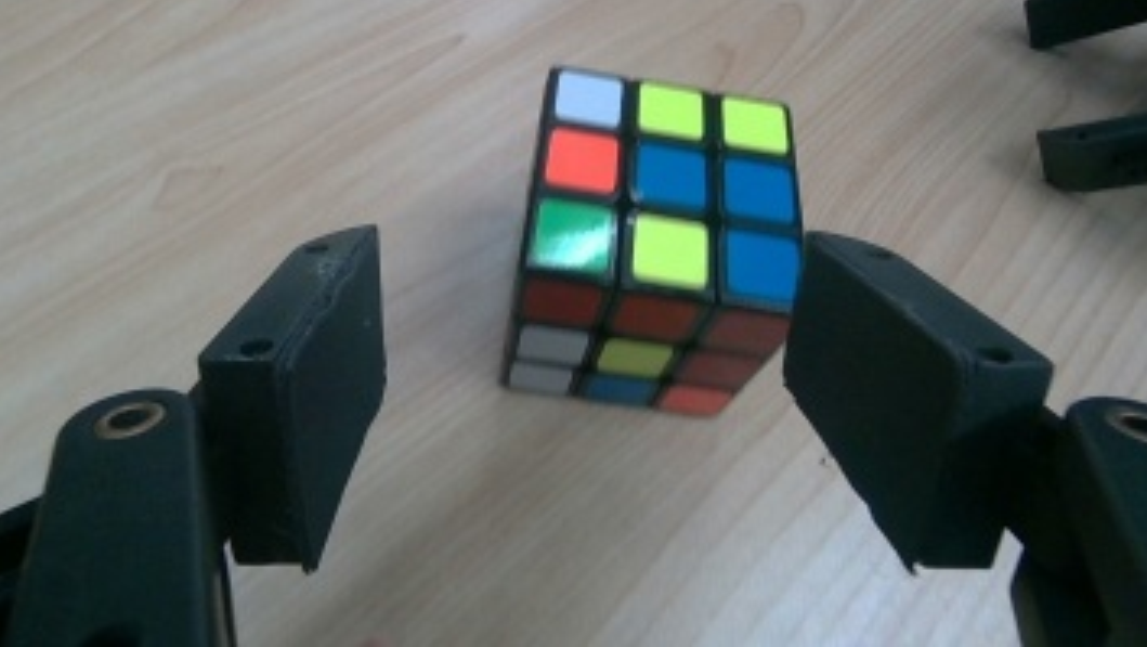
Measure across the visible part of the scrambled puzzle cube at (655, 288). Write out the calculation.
Physical size: about 7.4 cm
Edge pixels: (638, 404), (686, 89)
Size in the image = sqrt((686 - 638)^2 + (404 - 89)^2) = 319 px
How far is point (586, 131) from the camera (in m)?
0.149
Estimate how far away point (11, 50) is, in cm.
21.9
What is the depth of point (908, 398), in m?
0.076
